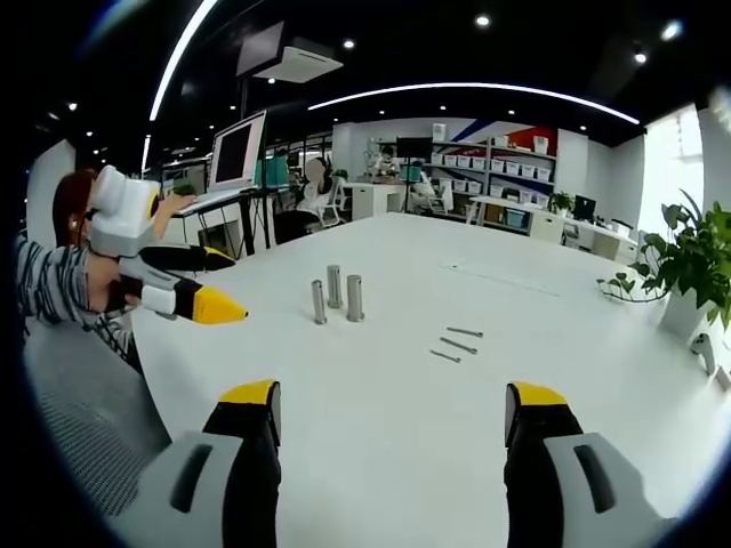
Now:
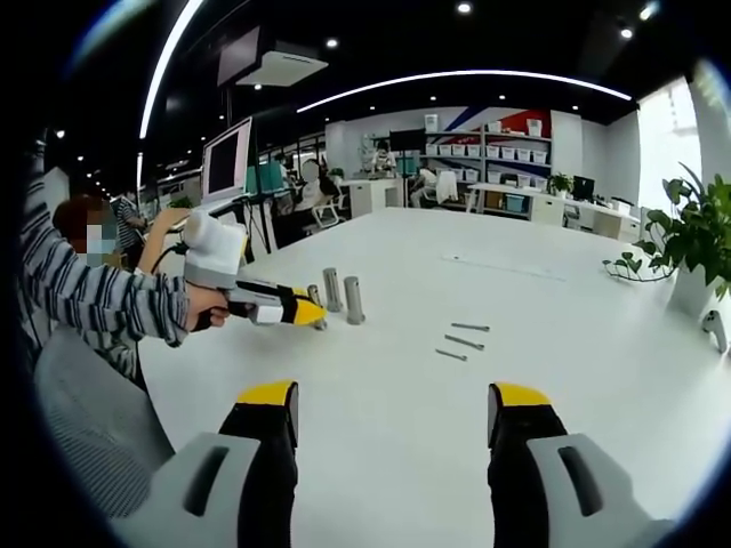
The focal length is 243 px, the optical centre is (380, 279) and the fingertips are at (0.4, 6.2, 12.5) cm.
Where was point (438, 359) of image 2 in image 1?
[432, 359]
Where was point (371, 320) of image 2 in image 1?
[370, 318]
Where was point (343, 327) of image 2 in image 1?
[342, 323]
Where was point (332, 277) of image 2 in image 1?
[336, 275]
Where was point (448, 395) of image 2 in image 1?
[441, 394]
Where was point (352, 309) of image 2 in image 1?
[352, 307]
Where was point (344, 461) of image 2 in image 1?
[338, 454]
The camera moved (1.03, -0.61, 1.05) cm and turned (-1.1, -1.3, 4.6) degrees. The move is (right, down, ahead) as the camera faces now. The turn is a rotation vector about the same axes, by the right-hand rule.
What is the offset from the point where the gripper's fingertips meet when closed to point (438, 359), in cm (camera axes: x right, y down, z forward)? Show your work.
Match in image 1: (432, 359)
Lens distortion: small
With the camera's turn undone = (432, 359) rotated by (1.1, 1.3, -4.6) degrees = (444, 350)
Disparity in y = 350 - 359 = -9 px, too small to triangulate
Depth: about 25.6 cm
Right of the camera: about 6.5 cm
Down from the camera: about 9.0 cm
From the fingertips = (right, down, depth) - fingertips = (6.5, 9.0, 25.6) - (0.4, 6.2, 12.5) = (6.1, 2.8, 13.1) cm
If I closed now, would that point be between the fingertips? no
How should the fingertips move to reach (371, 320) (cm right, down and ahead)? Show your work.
Match in image 1: (370, 318)
Lens distortion: small
With the camera's turn undone = (370, 318) rotated by (1.1, 1.3, -4.6) degrees = (378, 314)
Disparity in x = 378 - 371 = 7 px, too small to triangulate
Depth: about 33.3 cm
Right of the camera = (x - centre x) * depth / focal length = (371 - 380) * 33.3 / 243 = -1.2 cm
Down from the camera = (y - centre y) * depth / focal length = (320 - 279) * 33.3 / 243 = 5.6 cm
From the fingertips = (right, down, depth) - fingertips = (-1.2, 5.6, 33.3) - (0.4, 6.2, 12.5) = (-1.6, -0.6, 20.8) cm
If I closed now, would that point be between the fingertips? no
